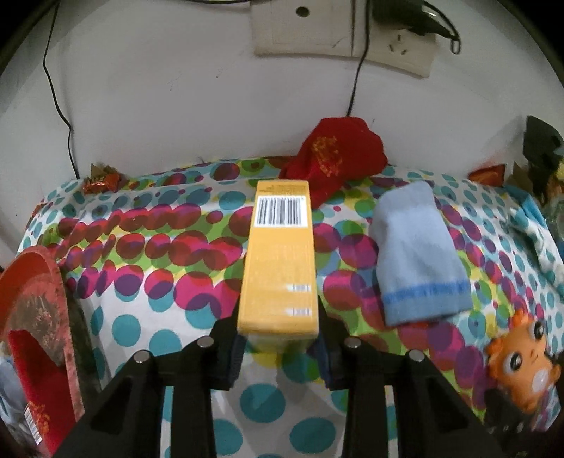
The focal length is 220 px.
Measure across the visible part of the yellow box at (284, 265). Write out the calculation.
Real size ≈ 2.9 cm
Endpoints: (244, 265), (314, 265)
Size in pixels = 314 - 244 = 70 px
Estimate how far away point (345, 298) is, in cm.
12.9
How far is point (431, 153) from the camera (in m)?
0.20
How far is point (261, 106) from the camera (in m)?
0.18
